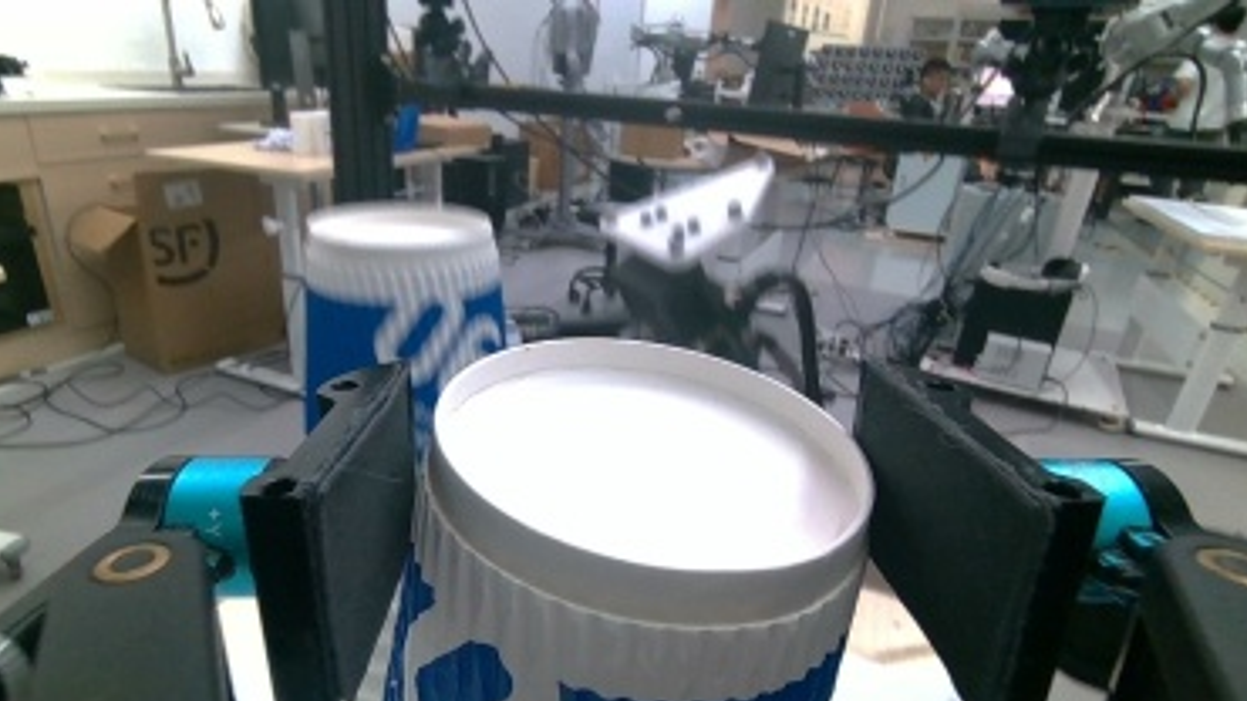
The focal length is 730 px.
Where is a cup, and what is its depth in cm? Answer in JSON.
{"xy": [692, 631], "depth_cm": 7.2}
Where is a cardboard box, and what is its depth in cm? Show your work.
Position in the image: (180, 247)
Edge pixels: (155, 172), (209, 363)
Apparent span = √((209 - 155)² + (363 - 172)²) = 198 px
Physical span ≈ 64.4 cm
Distance from the camera = focal length · physical span / apparent span = 730 · 64.4 / 198 = 237.4 cm
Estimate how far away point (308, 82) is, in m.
2.626
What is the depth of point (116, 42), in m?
2.694
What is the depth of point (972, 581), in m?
0.076
